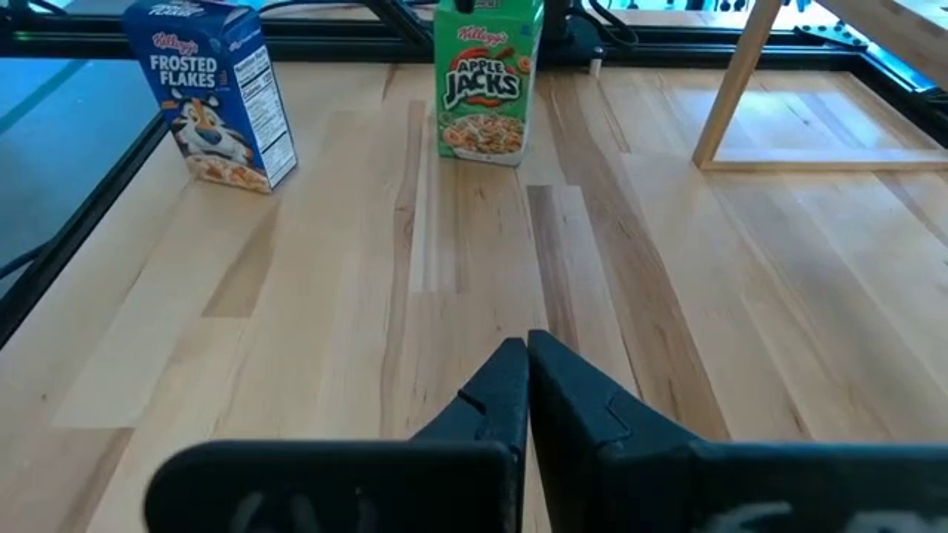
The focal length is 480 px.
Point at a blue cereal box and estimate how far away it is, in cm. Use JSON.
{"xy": [199, 46], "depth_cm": 29.8}
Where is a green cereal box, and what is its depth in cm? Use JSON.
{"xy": [485, 37], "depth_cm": 33.9}
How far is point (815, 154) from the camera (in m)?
0.430
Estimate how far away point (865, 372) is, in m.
0.283
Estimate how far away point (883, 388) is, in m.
0.276
